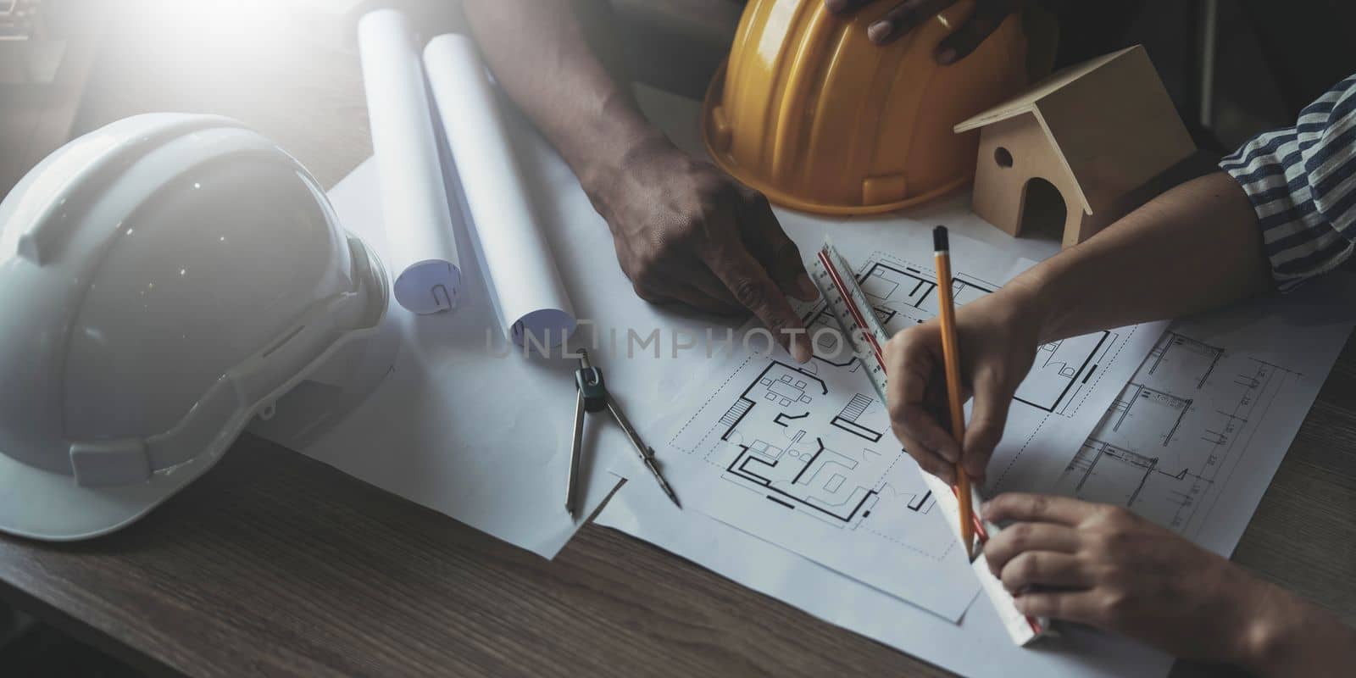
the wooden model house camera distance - 34.4 inches
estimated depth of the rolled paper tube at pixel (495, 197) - 37.4 inches
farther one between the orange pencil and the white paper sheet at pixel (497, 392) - The white paper sheet
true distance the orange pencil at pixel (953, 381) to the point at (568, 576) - 9.0 inches
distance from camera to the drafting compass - 33.3 inches
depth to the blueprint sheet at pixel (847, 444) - 32.0 inches
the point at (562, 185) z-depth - 40.7 inches
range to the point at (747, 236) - 35.5 inches
